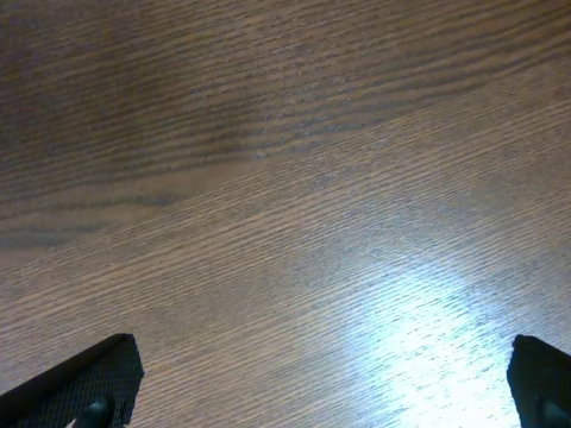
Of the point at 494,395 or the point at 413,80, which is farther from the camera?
the point at 494,395

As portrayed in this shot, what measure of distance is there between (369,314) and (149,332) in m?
0.108

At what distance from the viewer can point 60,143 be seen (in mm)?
177

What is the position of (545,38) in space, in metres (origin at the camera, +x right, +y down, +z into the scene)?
(0.141, -0.095, 0.195)

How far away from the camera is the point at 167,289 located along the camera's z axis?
0.188 metres

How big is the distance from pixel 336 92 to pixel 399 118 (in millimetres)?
35

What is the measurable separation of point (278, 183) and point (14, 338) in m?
0.137

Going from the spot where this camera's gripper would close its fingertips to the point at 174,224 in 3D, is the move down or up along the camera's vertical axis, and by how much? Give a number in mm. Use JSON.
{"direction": "up", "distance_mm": 30}

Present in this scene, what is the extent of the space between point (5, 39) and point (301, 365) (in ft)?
0.649

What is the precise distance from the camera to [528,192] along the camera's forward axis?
20.2cm

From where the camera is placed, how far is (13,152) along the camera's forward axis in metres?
0.176

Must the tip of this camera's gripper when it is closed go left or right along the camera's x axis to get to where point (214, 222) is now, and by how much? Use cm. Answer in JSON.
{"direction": "left", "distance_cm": 4.1}

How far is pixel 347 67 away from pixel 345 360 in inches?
5.88

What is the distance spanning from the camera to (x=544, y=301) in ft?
0.686

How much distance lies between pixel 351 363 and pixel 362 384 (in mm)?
14

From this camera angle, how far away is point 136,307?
7.36 inches

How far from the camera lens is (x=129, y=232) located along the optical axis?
0.184 metres

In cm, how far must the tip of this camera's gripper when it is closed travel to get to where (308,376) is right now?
11.5

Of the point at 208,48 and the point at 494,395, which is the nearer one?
the point at 208,48

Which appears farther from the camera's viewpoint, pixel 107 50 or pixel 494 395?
pixel 494 395

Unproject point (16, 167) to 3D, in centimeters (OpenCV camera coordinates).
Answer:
(-11.6, -2.0, 17.6)

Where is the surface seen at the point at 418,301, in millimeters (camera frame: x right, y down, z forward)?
(71, 47, 201)

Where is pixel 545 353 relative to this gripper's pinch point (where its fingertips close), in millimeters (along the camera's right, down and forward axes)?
(46, -5, -18)

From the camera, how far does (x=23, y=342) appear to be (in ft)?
0.602

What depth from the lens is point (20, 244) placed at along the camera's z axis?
180 millimetres
